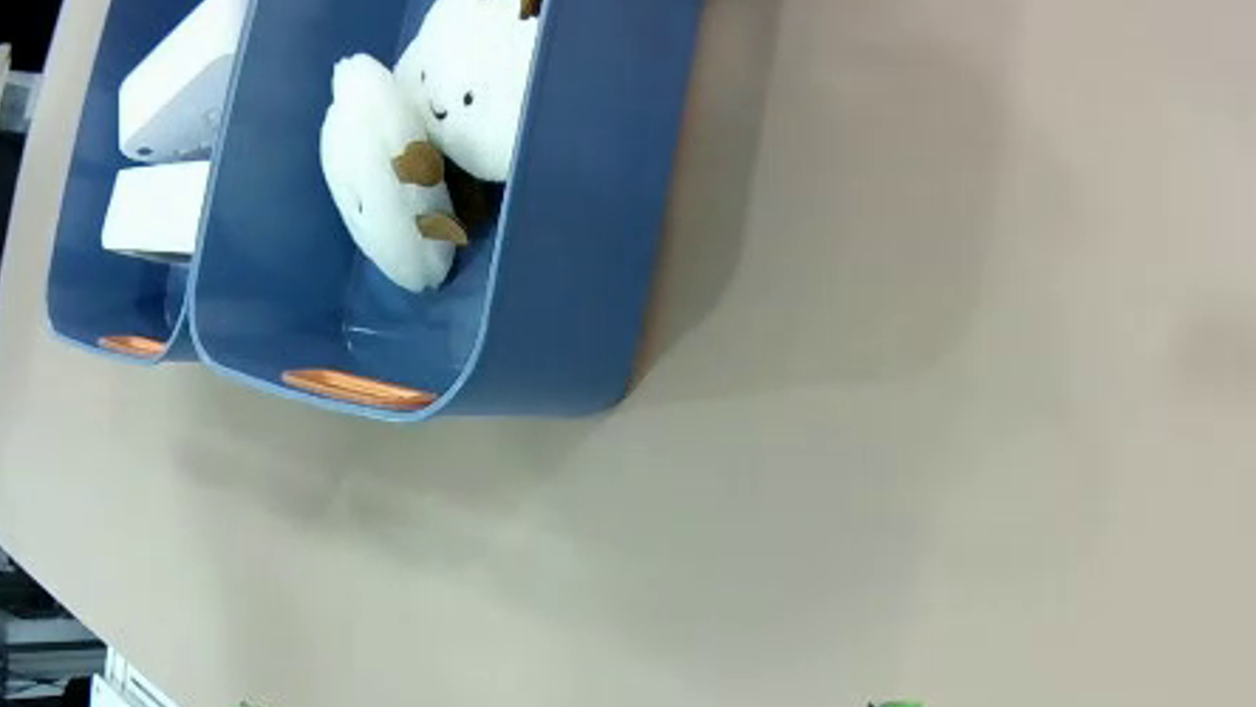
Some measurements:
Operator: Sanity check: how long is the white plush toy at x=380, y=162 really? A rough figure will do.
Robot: 104 mm
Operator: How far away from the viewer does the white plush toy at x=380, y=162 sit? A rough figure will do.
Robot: 407 mm
